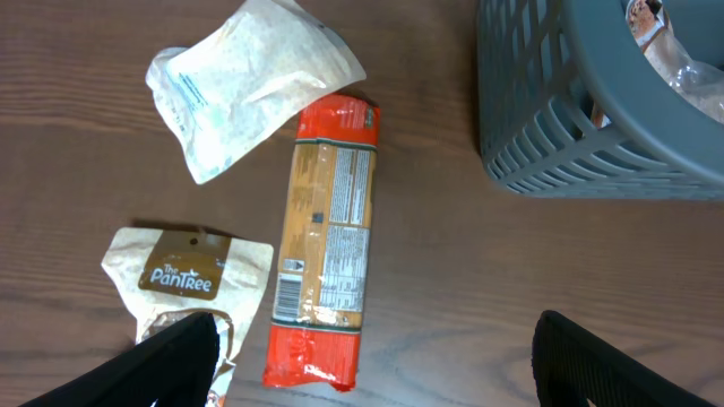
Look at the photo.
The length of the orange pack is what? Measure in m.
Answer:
~0.278 meters
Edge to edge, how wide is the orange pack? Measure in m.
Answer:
~0.083 meters
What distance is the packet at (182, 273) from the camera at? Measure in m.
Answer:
~0.348 meters
